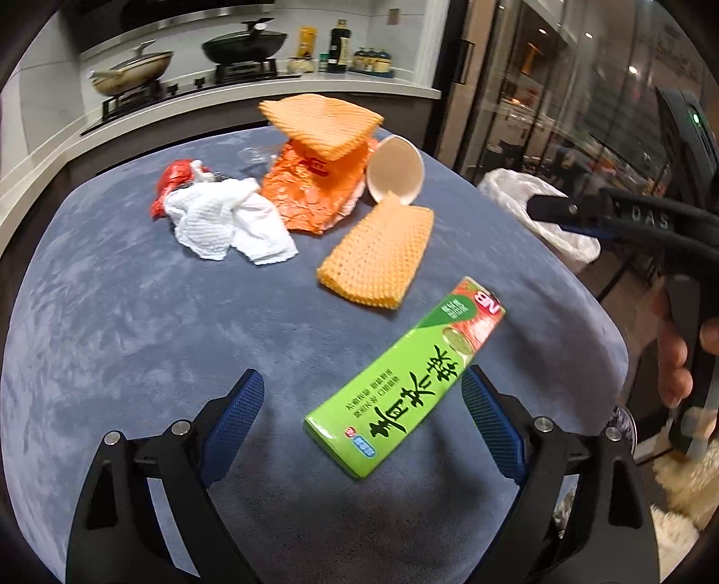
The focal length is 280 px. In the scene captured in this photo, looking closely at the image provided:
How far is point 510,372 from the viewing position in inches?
6.95

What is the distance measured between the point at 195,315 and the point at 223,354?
40 millimetres

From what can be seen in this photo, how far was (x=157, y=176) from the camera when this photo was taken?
30.4 centimetres

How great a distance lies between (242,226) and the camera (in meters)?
0.224

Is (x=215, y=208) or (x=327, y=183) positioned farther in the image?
(x=327, y=183)

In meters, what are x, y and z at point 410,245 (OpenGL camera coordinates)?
(0.041, 0.038, -0.226)

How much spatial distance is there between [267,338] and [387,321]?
82 mm

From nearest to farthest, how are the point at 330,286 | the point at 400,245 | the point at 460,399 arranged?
1. the point at 460,399
2. the point at 330,286
3. the point at 400,245

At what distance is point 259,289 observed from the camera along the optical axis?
195 mm

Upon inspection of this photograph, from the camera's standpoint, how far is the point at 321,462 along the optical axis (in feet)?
0.411

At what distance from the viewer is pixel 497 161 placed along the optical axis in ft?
6.593

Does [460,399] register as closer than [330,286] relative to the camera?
Yes

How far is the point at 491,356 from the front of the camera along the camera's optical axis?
185 mm

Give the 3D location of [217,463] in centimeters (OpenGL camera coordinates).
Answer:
(-4.5, -5.4, -6.7)

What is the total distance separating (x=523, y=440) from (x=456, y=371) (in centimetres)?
8.0

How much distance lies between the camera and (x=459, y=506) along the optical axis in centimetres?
11.3

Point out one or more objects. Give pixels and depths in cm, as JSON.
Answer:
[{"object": "orange plastic bag", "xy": [310, 193], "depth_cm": 24.6}, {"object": "red wrapper", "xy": [175, 182], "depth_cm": 24.2}, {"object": "blue-grey cloth", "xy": [134, 314], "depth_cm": 16.0}]

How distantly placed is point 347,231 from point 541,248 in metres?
0.255
